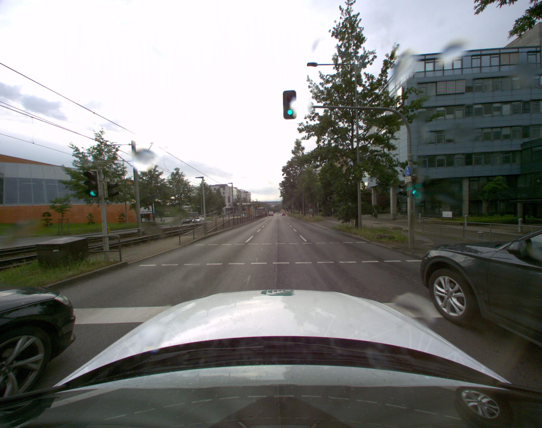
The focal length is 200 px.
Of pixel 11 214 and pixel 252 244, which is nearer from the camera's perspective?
pixel 252 244

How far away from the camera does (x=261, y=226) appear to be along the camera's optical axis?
2555 cm

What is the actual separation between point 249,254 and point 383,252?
512cm

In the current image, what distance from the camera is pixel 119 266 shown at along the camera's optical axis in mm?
6093

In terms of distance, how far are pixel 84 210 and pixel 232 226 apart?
3629cm

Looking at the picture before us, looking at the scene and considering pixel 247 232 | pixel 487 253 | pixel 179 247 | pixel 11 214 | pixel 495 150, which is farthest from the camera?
pixel 11 214

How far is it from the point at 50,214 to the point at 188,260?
4088cm

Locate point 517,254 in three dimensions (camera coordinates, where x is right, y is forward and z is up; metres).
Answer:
(2.47, 2.07, -0.42)

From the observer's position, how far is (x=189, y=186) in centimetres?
5331

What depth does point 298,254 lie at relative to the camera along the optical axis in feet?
25.0

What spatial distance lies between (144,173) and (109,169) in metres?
9.24

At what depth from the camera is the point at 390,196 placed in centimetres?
1395

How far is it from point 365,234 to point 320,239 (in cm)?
299

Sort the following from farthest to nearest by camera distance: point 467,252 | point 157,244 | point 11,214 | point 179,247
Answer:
1. point 11,214
2. point 157,244
3. point 179,247
4. point 467,252

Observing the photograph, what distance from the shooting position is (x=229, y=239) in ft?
41.0

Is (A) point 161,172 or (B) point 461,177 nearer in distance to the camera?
(B) point 461,177

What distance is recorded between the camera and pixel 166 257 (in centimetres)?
761

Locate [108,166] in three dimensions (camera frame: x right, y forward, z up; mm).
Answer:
(-23445, 28565, 6381)

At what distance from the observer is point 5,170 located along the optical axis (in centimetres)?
3378

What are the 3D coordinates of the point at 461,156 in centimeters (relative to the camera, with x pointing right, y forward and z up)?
(2645, 2877, 794)

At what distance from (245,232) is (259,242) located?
5.69 m

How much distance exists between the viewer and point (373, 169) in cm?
1360
